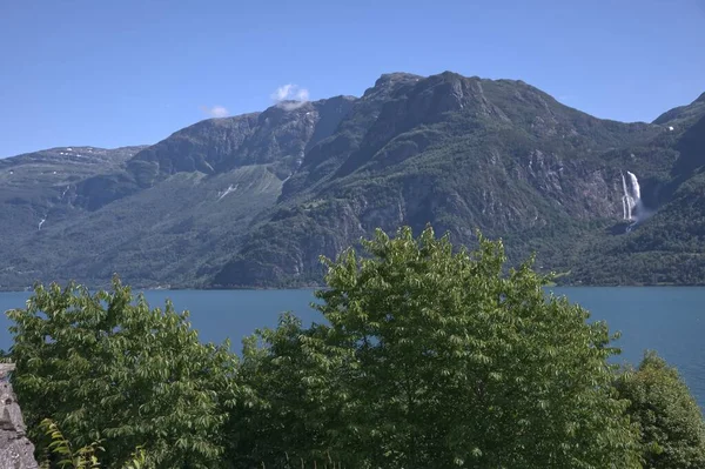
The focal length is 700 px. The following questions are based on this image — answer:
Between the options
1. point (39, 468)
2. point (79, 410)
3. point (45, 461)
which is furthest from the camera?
point (79, 410)

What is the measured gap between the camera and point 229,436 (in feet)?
72.3

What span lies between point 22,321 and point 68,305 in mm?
1458

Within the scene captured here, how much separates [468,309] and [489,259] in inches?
124

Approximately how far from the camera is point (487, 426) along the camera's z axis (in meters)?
20.9

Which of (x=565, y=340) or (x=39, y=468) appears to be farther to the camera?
(x=565, y=340)

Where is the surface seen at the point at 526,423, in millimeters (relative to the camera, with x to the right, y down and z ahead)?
(4942, 5358, 19875)

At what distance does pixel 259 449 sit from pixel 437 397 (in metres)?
5.88

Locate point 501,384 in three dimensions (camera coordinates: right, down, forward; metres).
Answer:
(4.46, 4.51, 21.05)

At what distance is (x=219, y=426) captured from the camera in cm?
2167

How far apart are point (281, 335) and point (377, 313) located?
357 centimetres

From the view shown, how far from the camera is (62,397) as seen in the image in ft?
66.5

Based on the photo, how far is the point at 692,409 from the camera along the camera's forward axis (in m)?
27.4

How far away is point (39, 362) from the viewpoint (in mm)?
20734

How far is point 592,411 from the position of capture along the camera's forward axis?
2008 centimetres

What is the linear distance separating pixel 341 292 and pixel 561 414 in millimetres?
8181

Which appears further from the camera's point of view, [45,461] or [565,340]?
[565,340]

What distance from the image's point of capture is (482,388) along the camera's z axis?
21.6m

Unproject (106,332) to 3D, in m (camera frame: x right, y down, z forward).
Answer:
(-7.68, 3.04, 21.91)

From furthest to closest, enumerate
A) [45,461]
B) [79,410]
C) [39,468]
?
[79,410] > [45,461] > [39,468]

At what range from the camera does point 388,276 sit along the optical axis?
23.3 m

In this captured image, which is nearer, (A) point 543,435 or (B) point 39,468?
(B) point 39,468

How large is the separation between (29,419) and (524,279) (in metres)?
15.8
